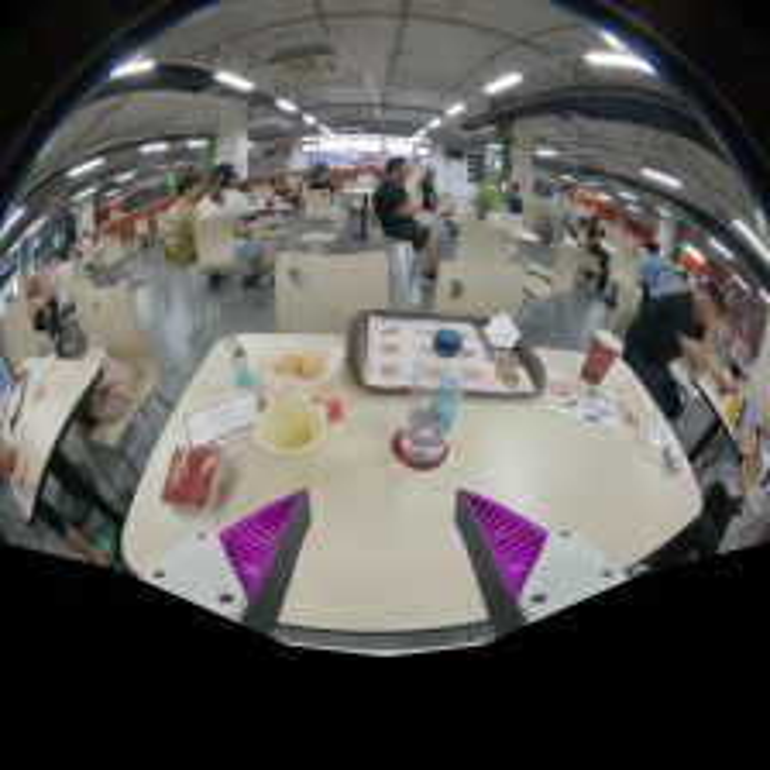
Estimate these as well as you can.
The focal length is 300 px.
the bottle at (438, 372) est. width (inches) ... 2.1
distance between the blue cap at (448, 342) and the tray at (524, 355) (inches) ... 16.9
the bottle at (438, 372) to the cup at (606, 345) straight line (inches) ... 20.3
